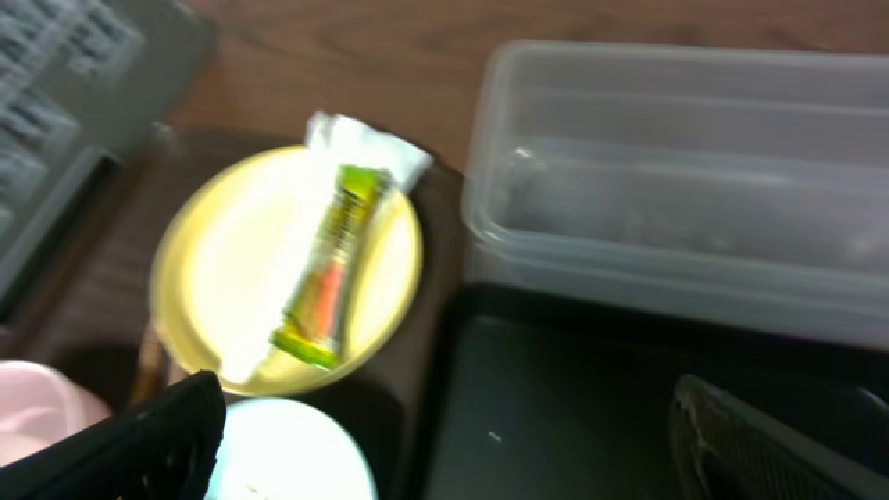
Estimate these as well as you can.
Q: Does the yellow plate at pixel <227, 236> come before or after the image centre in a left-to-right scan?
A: before
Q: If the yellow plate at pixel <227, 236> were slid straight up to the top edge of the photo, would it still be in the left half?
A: yes
